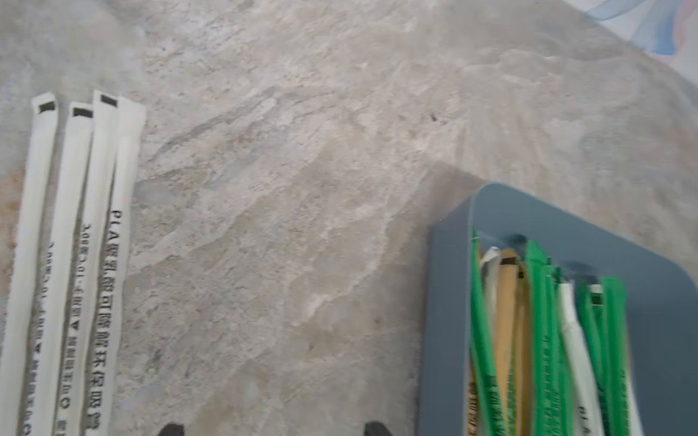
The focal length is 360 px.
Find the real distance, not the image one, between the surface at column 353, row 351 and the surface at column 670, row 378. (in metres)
0.220
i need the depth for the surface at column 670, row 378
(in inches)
11.0
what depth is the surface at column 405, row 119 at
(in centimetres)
27.9
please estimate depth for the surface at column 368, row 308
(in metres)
0.214
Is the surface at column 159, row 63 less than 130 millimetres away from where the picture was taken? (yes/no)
no
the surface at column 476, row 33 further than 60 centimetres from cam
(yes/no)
no
